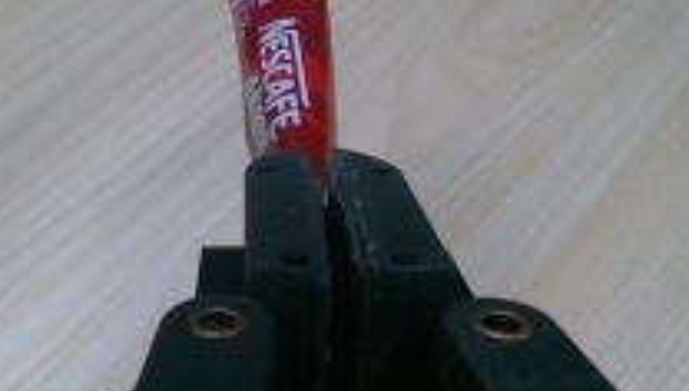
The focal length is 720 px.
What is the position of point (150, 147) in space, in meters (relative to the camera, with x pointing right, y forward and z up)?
(-0.065, 0.234, 0.016)

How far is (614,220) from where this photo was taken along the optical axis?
23.6 centimetres

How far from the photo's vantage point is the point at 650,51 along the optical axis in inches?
11.38

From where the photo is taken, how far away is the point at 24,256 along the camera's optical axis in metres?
0.204

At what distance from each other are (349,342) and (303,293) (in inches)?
0.40

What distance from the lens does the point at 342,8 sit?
28.7 centimetres

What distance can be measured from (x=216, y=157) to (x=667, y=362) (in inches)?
5.66

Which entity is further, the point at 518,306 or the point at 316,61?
the point at 316,61

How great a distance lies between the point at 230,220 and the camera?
0.220m

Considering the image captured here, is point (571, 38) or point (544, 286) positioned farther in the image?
point (571, 38)

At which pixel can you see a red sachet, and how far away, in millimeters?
[283,71], 136 millimeters

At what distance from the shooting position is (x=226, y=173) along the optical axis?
23.1 cm

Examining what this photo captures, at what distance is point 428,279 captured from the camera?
79 millimetres

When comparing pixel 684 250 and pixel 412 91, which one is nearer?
pixel 684 250

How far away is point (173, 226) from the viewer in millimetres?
216

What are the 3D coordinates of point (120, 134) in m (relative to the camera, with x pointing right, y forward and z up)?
(-0.076, 0.236, 0.021)

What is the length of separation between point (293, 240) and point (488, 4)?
23.7cm

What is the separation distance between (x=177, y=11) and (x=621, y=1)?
0.181 m
